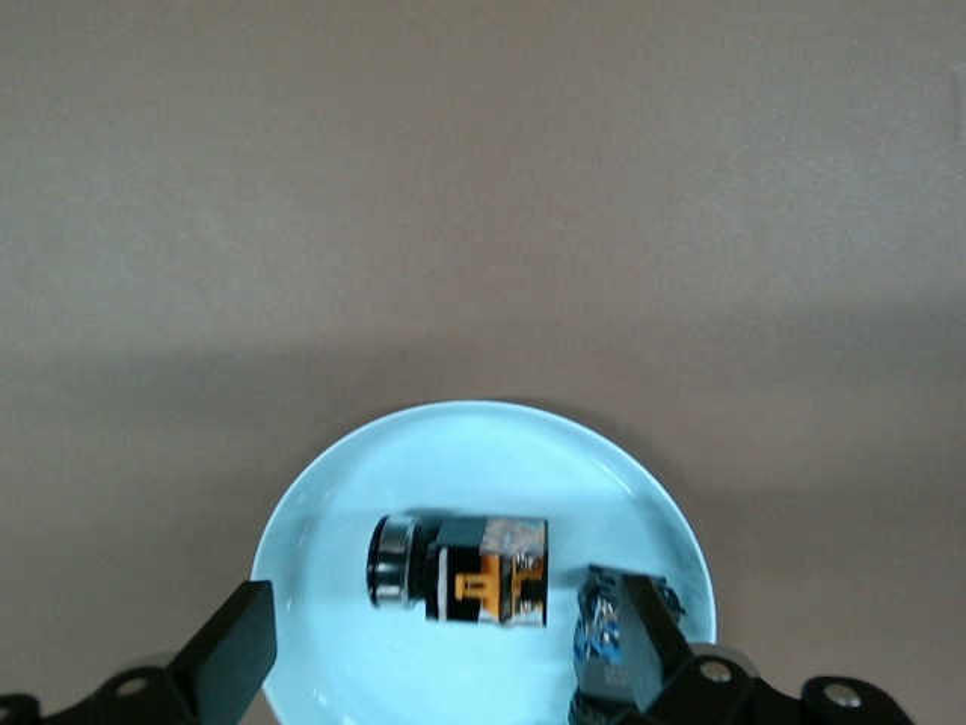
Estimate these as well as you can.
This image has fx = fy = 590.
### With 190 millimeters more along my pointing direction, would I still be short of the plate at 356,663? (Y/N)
N

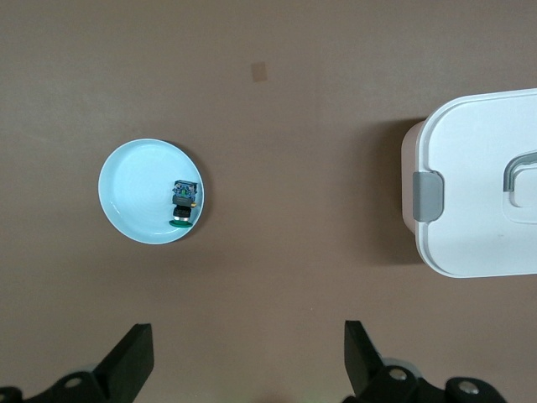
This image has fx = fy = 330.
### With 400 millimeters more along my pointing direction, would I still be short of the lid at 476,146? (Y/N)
N

